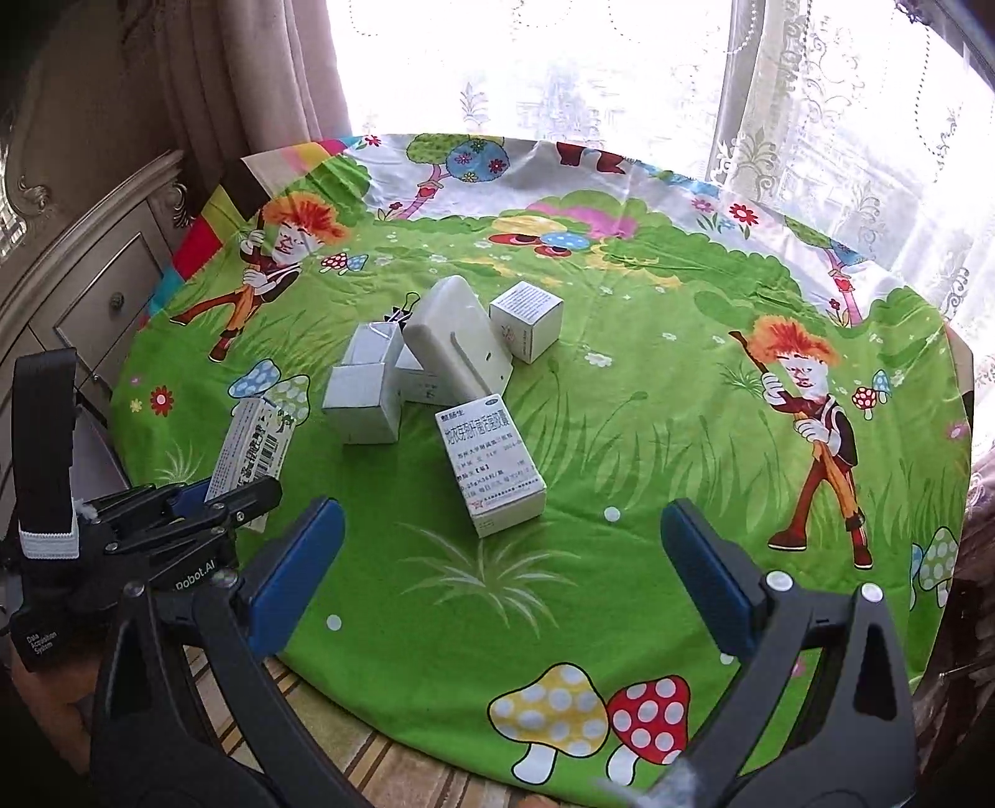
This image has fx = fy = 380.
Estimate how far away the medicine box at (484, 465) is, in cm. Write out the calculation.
True span ≈ 4.0 cm
Edge pixels: (456, 476), (527, 450)
Span in pixels = √((527 - 456)² + (476 - 450)²) = 76 px
Depth = focal length × true span / span in pixels = 380 × 4.0 / 76 = 20.0 cm
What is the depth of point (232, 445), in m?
0.170
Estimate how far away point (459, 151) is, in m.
0.515
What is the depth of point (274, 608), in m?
0.064
